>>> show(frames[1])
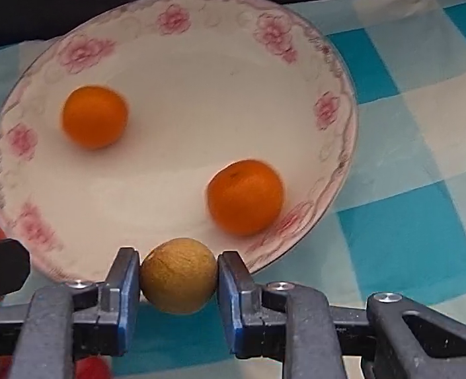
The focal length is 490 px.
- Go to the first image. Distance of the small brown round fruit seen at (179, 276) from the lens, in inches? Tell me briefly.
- Depth: 5.2 inches.
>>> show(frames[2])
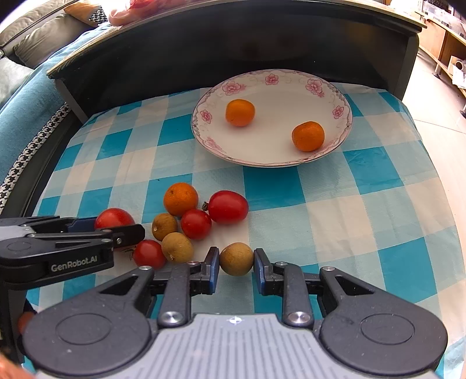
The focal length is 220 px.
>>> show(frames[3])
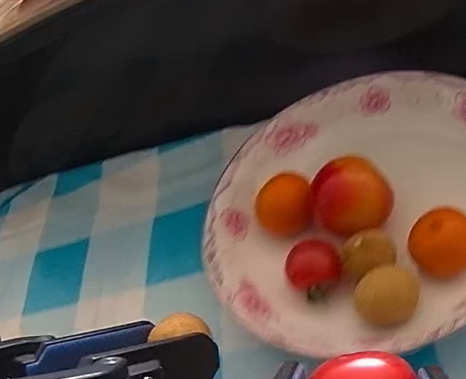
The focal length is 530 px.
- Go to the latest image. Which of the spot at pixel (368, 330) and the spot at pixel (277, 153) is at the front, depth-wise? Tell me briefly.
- Looks like the spot at pixel (368, 330).
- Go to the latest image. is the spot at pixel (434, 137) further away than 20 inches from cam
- no
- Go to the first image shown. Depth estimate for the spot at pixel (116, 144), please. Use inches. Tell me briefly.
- Roughly 10.0 inches from the viewpoint.
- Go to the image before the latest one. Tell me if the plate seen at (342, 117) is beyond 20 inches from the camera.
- no
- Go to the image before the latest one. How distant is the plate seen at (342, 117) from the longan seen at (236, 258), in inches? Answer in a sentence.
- That's roughly 7.4 inches.
